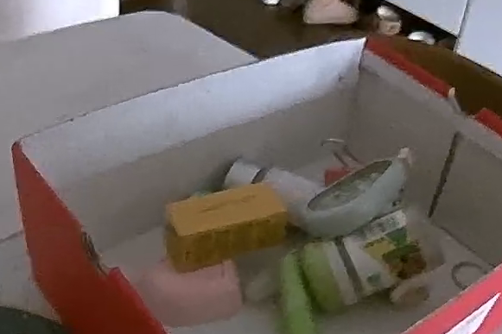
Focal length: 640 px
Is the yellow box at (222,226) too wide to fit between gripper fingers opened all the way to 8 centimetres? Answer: no
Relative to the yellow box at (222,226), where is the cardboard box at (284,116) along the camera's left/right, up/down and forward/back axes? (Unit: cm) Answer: 3.3 centimetres to the right, 8.5 centimetres up, 8.9 centimetres forward
